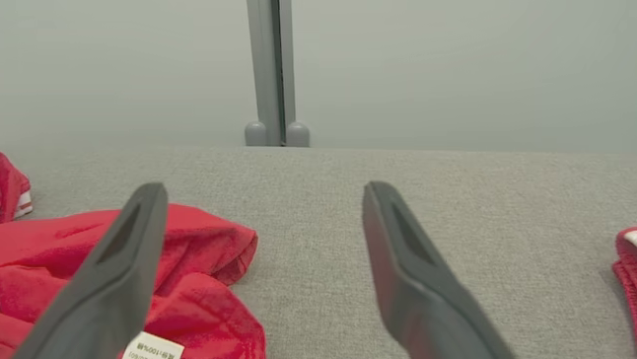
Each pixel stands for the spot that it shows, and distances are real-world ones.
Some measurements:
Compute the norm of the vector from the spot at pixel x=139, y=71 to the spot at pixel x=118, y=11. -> 10.5 centimeters
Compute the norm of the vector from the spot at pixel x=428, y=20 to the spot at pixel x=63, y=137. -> 67.9 centimeters
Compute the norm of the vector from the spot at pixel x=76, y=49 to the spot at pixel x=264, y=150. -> 50.0 centimeters
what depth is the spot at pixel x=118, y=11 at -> 74.3 centimeters
